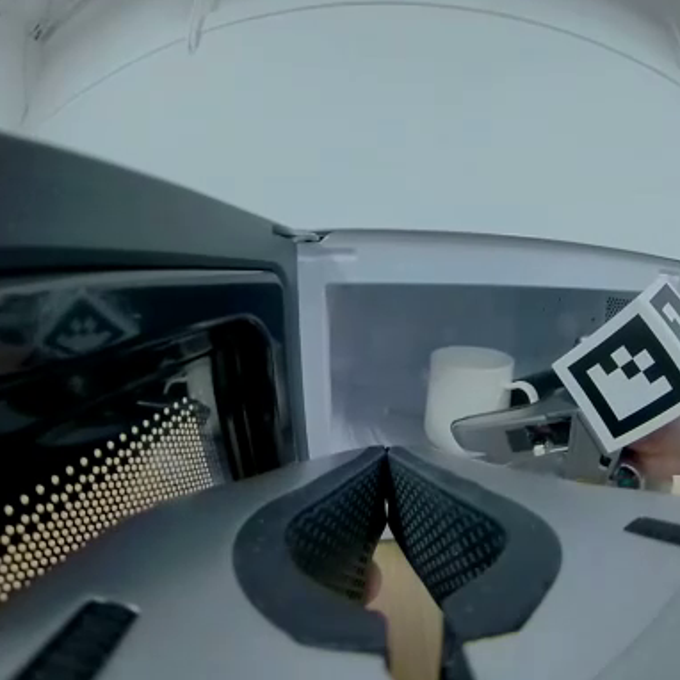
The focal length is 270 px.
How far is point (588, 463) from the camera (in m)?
0.129
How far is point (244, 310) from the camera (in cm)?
9.0
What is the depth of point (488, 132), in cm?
31.3
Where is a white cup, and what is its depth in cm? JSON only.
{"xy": [470, 380], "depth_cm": 22.4}
